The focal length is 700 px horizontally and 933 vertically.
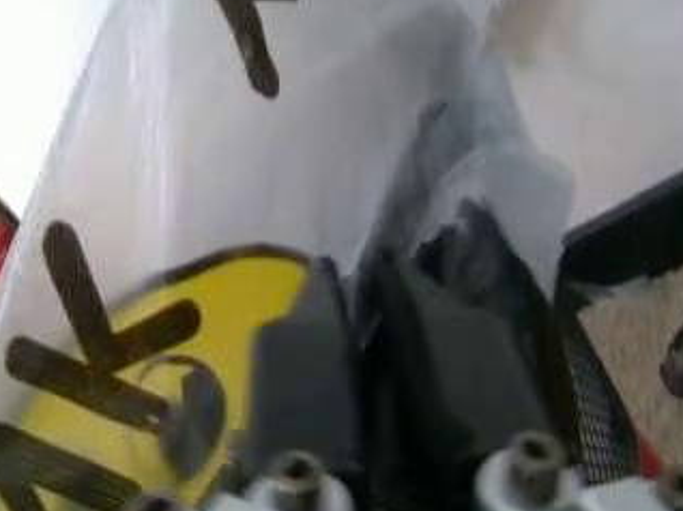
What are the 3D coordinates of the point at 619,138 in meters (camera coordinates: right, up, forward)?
(0.180, 0.057, 0.469)

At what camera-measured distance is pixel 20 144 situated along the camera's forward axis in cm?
82.4

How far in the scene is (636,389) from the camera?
45.9cm

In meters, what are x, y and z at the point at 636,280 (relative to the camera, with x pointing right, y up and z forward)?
(0.210, -0.014, 0.514)

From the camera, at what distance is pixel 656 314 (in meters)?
0.484

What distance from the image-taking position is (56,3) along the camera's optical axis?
65.0 centimetres

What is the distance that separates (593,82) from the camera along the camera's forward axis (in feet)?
1.495

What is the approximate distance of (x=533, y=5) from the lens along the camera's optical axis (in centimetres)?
44.1

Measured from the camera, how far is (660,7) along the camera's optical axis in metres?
0.413

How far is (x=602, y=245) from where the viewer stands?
1.692 feet

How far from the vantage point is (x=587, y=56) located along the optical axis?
0.448 metres

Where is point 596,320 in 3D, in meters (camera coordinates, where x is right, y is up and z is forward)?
(0.187, -0.037, 0.529)
